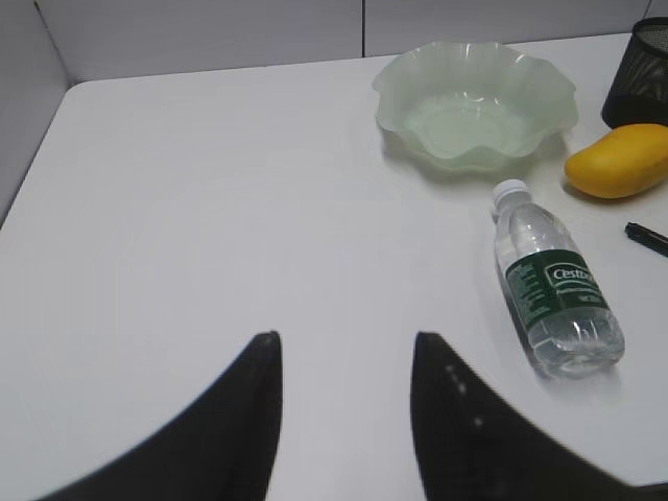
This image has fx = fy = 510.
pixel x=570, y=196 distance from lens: 50.1 cm
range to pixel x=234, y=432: 7.8 cm
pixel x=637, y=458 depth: 33.2 cm
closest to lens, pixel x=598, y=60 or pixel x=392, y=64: Pixel x=392, y=64
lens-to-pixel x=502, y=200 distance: 45.7 cm
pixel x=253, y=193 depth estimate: 52.1 cm
